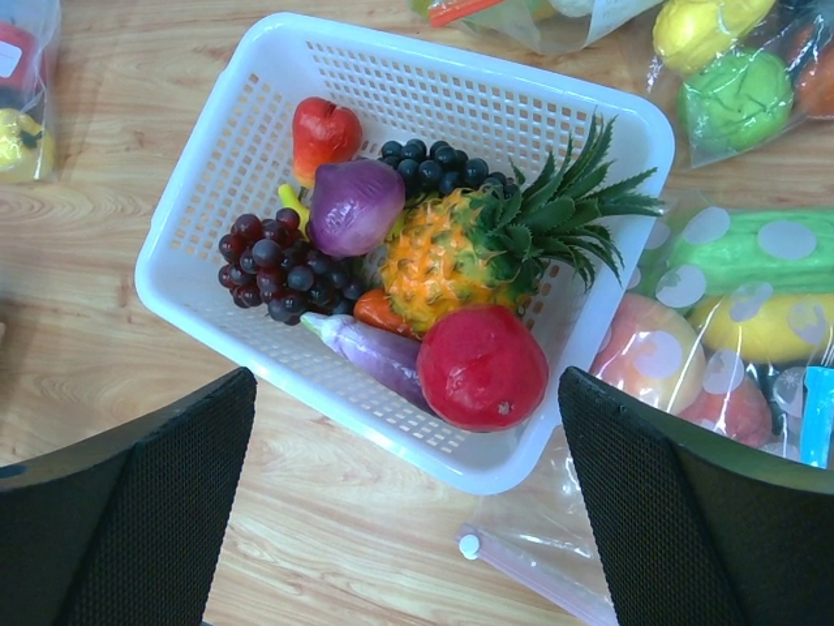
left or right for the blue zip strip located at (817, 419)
right
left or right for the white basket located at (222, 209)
left
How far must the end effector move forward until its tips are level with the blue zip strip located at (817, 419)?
4.9 cm
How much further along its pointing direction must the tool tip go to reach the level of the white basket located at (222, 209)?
27.3 cm
